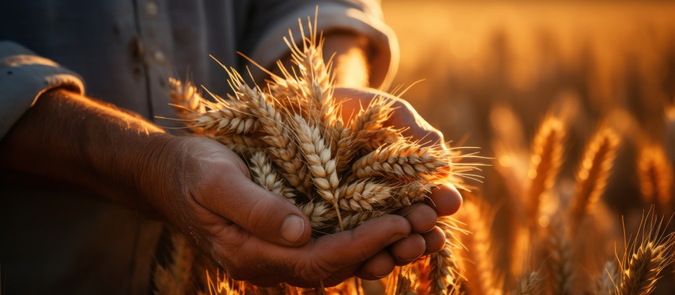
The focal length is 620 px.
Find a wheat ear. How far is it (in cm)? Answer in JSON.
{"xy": [273, 133], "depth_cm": 46.0}
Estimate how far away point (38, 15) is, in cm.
59.3
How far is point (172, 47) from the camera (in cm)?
67.7
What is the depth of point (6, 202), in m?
0.585
